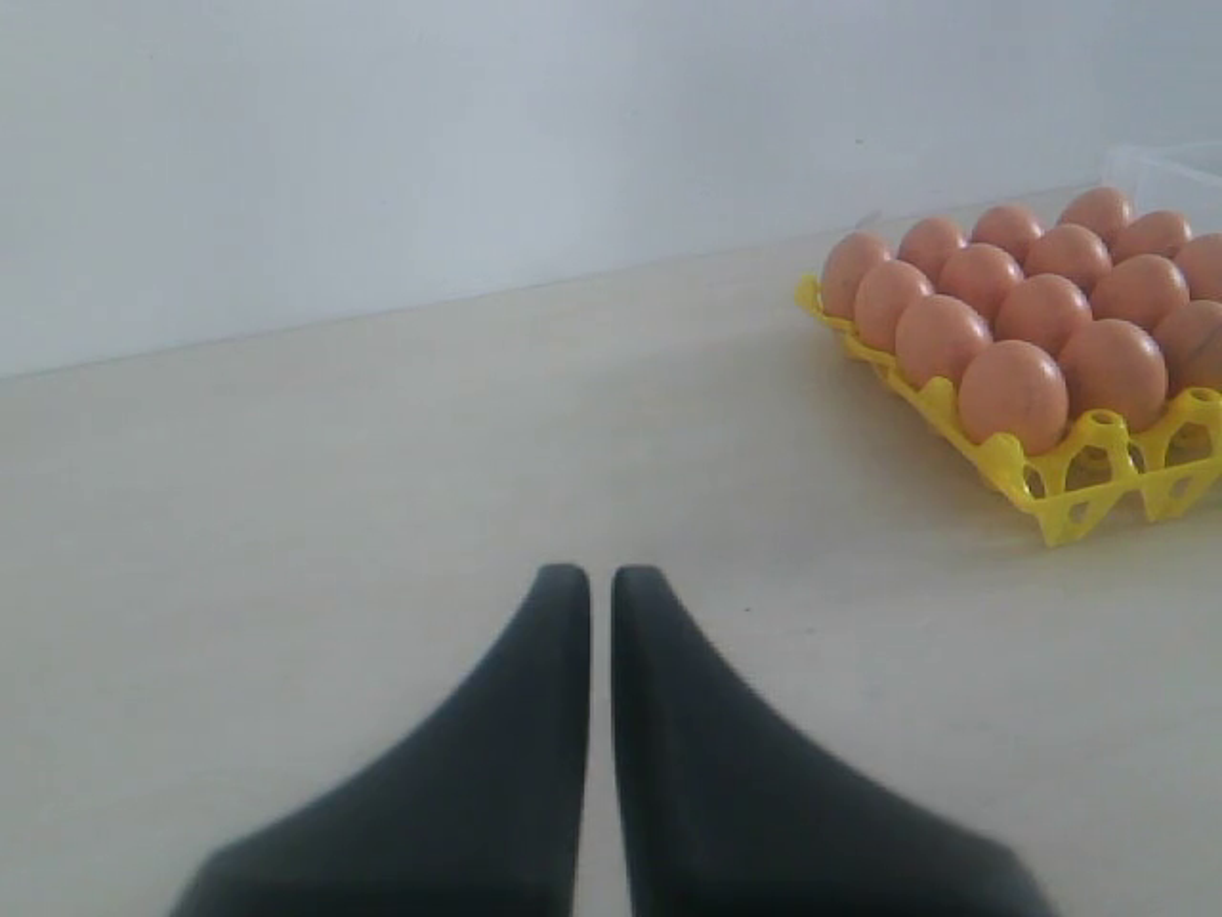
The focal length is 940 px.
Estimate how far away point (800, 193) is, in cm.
73.0
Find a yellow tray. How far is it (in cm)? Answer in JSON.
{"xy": [1072, 486], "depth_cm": 37.9}
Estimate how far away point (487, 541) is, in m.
0.436
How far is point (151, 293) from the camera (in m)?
0.645
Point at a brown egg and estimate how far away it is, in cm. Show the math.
Position in the image: (1114, 367)
Edge pixels: (1114, 319), (1114, 409)
Apparent size = 409 − 319 = 90 px
Physical size ≈ 3.6 cm
Depth = focal length × physical size ÷ apparent size = 940 × 3.6 ÷ 90 = 37.6 cm
